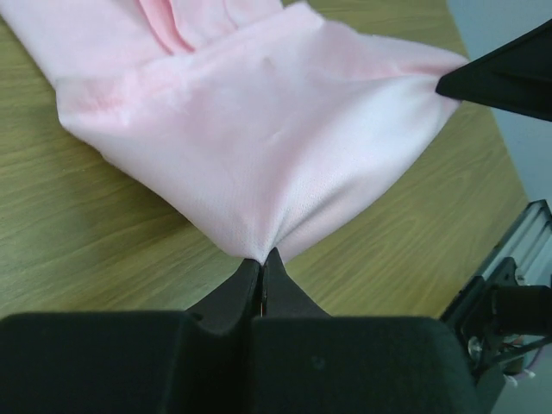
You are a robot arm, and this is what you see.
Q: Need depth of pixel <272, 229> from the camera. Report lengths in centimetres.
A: 13.9 centimetres.
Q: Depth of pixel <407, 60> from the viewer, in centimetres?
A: 25.2 centimetres.
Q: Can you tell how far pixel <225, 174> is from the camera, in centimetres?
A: 16.8 centimetres.
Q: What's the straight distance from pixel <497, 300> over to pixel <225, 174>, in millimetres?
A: 435 millimetres.
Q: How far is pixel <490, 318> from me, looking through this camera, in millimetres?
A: 436 millimetres.
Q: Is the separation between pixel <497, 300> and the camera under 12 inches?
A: No.
